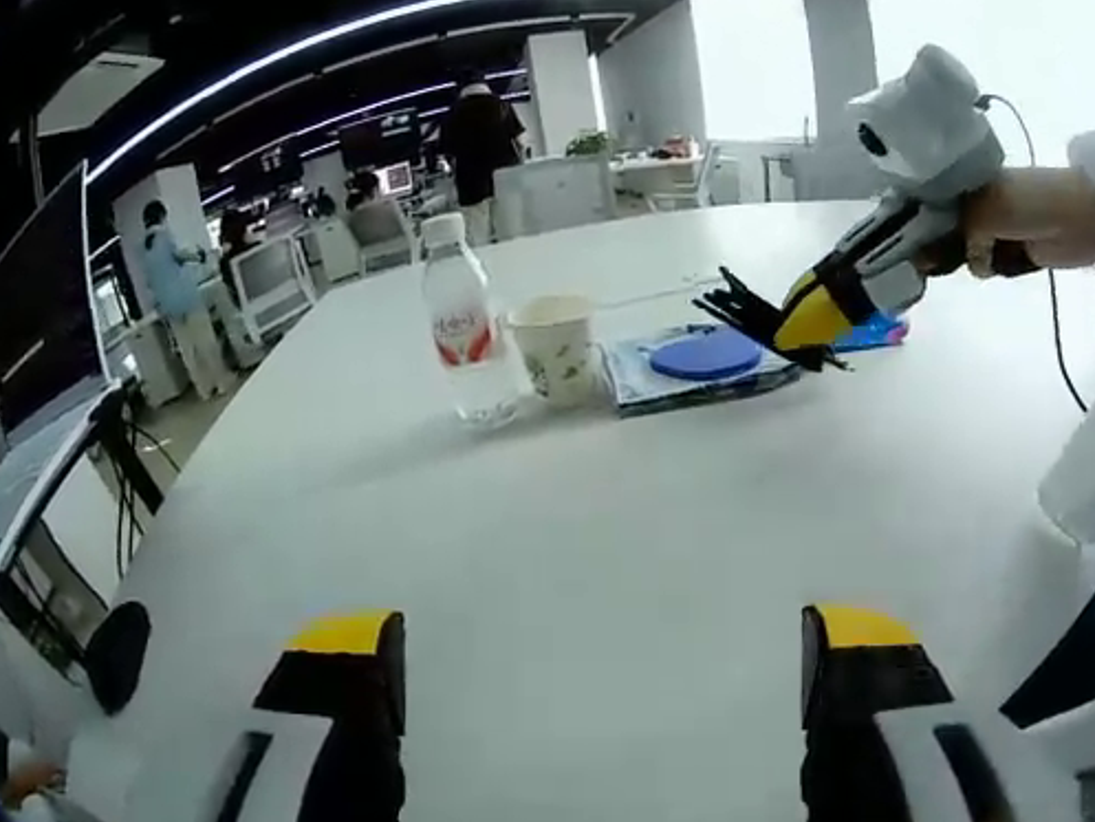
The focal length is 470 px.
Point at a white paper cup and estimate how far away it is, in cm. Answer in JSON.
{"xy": [551, 331], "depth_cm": 35.2}
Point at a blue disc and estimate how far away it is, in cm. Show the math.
Position in the image: (717, 353)
Endpoints: (653, 354), (761, 354)
Apparent span = 761 − 653 = 108 px
Actual span ≈ 10.1 cm
Distance from the camera = focal length × actual span / apparent span = 470 × 10.1 / 108 = 44.0 cm
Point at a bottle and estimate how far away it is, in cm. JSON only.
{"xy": [468, 338], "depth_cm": 33.8}
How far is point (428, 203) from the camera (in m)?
3.053
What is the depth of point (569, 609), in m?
0.231
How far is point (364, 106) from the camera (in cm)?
446.3
